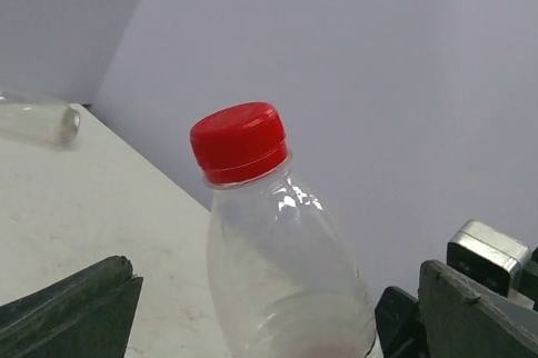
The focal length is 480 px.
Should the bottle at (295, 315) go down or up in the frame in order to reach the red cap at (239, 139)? up
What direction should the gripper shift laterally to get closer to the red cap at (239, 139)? left
